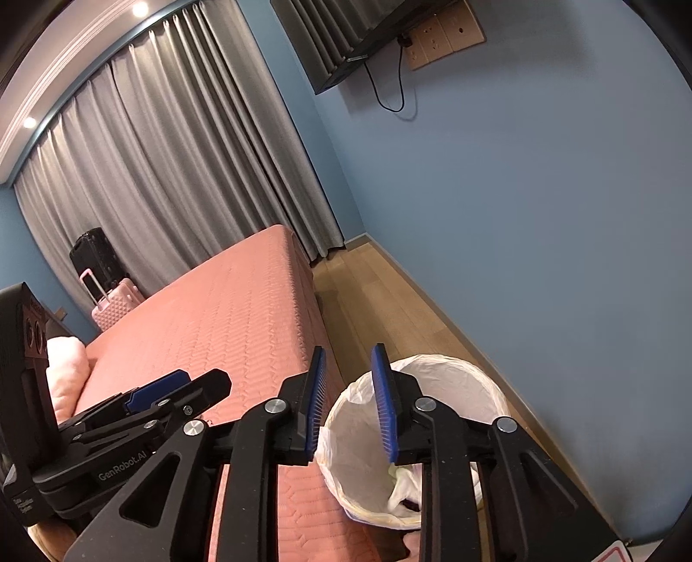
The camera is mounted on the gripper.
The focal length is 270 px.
Pixel (285, 80) lies at roughly 124.8cm from the camera.
Pixel (411, 428) lies at roughly 7.3cm from the camera.
Pixel (558, 407) lies at roughly 46.1cm from the camera.
